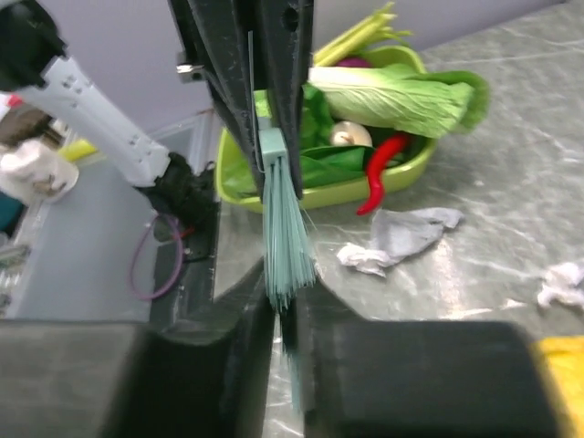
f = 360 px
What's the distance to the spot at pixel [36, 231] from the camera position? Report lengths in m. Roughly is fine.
About 0.85 metres

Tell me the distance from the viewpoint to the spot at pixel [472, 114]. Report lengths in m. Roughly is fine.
About 0.44 metres

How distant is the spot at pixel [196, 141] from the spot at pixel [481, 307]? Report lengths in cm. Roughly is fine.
About 65 centimetres

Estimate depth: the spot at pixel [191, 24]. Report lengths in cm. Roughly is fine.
About 18 centimetres

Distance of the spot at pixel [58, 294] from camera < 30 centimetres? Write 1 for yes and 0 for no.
0

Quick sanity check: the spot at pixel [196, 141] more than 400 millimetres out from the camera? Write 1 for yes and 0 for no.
1

